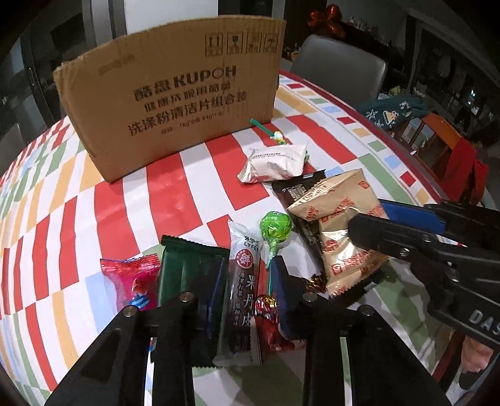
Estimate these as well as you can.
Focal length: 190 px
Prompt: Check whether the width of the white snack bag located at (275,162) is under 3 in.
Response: Yes

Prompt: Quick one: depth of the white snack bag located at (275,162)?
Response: Depth: 16.2 cm.

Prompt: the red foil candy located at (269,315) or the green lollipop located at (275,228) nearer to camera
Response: That's the red foil candy.

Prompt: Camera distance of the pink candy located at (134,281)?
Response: Depth: 10.4 cm.

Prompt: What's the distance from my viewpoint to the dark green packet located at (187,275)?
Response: That's 11.9 cm.

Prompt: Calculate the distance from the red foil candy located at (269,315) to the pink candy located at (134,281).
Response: Best guess: 9.2 cm.

